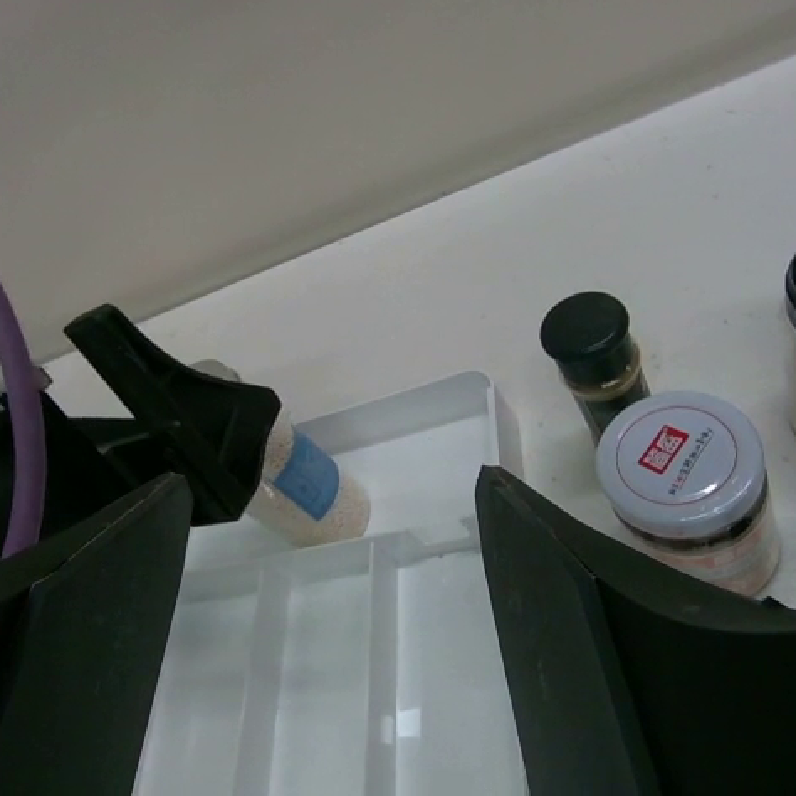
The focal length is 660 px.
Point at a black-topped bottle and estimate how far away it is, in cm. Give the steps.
Location: (588, 341)
Opposite edges: (563, 379), (633, 341)
Span in the image = √((633 − 563)² + (379 − 341)²) = 80 px
Actual span ≈ 3.6 cm
Depth = focal length × actual span ÷ span in the image = 660 × 3.6 ÷ 80 = 29.7 cm
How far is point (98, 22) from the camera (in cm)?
52.4
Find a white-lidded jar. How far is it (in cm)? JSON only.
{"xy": [680, 459], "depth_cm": 25.7}
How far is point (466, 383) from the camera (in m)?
0.417
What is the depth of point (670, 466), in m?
0.258
